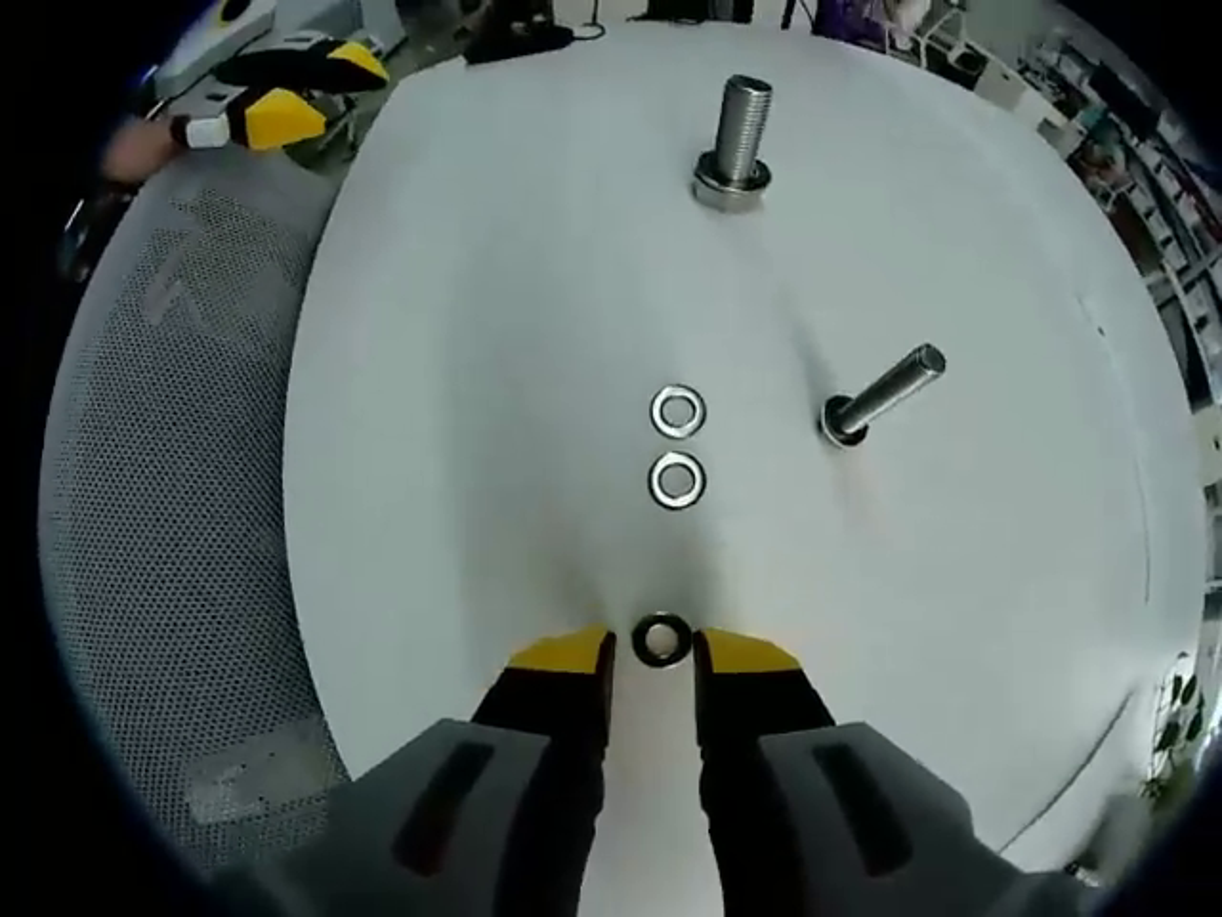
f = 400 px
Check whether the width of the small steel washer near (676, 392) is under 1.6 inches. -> yes
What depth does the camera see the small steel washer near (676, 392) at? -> 144 millimetres
